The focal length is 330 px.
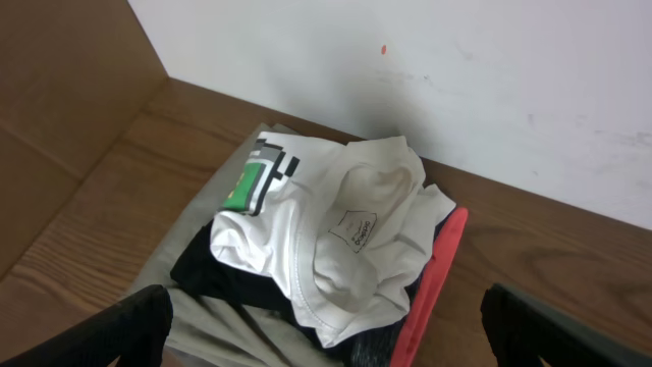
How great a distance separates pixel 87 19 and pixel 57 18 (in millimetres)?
35

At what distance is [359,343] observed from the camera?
28.7 cm

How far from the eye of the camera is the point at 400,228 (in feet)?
1.132

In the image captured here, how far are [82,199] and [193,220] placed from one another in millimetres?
193

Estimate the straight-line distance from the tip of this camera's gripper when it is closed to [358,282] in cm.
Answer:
22.6

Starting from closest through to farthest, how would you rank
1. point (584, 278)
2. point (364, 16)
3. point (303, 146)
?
point (364, 16) → point (303, 146) → point (584, 278)

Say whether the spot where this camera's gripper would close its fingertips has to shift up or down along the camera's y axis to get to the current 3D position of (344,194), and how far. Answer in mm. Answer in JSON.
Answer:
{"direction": "up", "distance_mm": 23}

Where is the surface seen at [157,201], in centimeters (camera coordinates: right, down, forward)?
(-23.8, 2.4, 45.7)

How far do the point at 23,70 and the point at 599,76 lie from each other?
58.5 centimetres

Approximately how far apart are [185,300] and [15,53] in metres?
0.312

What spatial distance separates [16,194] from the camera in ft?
1.280

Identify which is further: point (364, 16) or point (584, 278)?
point (584, 278)

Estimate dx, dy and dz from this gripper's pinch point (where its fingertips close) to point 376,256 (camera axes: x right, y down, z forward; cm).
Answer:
(4.8, 3.8, 23.5)

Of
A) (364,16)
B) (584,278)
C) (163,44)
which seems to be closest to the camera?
(364,16)

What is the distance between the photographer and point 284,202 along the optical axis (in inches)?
12.96

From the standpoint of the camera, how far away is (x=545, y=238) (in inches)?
17.57

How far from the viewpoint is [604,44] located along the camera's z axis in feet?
0.928

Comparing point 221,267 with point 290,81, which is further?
point 290,81

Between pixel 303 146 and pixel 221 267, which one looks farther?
pixel 303 146

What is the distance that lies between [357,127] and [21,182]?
0.431 m

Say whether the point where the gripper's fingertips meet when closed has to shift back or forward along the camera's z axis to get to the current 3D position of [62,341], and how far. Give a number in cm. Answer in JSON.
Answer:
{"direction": "back", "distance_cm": 3.4}

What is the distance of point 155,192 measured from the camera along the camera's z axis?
18.25 inches

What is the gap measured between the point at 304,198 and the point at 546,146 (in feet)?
0.987

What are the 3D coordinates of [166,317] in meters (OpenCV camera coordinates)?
(-0.046, 0.038, 0.093)

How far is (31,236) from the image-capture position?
42.5cm

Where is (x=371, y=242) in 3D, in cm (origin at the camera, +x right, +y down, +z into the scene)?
(4.4, 6.0, 34.2)

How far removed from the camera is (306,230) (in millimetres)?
321
